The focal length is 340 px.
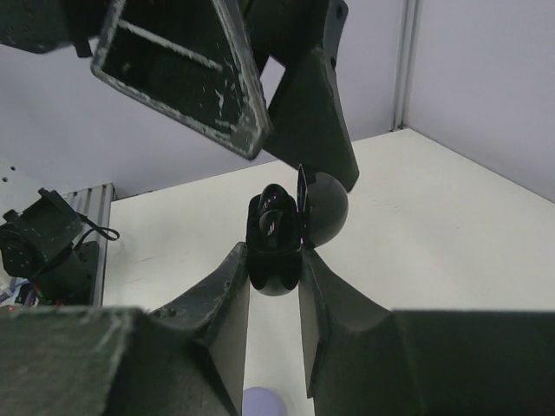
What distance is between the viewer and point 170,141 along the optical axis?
731 mm

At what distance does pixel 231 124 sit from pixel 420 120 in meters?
0.818

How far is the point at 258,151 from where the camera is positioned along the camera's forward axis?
11.1cm

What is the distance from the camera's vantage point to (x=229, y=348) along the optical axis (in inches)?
3.11

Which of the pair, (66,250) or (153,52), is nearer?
(153,52)

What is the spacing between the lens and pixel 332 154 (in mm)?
174

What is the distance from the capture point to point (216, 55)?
0.121 metres

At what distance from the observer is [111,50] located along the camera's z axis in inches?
5.18

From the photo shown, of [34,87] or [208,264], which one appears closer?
[208,264]

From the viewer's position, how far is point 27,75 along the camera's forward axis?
58.3cm

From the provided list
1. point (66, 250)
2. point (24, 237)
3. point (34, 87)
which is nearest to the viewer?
point (24, 237)

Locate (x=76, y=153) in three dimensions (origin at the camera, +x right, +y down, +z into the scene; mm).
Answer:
(-410, -115, 679)

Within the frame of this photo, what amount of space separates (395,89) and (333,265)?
57.5cm

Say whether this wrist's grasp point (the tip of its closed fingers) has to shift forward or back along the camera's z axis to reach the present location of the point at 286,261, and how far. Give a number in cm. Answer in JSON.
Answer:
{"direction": "back", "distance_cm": 2.5}

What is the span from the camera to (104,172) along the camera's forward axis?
71.9cm

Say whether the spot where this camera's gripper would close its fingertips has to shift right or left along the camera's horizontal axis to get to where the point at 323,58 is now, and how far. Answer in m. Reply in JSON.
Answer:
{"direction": "right", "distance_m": 0.026}

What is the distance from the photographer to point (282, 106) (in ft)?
0.646

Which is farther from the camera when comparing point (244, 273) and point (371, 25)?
point (371, 25)

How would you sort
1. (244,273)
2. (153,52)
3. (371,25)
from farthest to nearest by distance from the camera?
(371,25)
(153,52)
(244,273)

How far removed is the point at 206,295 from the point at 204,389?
0.097ft

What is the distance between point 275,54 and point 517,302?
40.5cm

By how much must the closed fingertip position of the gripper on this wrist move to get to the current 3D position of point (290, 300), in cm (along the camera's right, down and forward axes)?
(1.7, 9.7, 28.1)

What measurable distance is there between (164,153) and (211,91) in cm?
66.5

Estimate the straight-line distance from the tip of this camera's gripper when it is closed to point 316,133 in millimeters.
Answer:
70

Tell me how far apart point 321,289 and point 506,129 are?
0.686m

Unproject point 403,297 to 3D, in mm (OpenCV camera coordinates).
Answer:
(155, 109, 418)

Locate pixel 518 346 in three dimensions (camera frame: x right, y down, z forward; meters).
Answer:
(0.023, 0.013, 0.032)
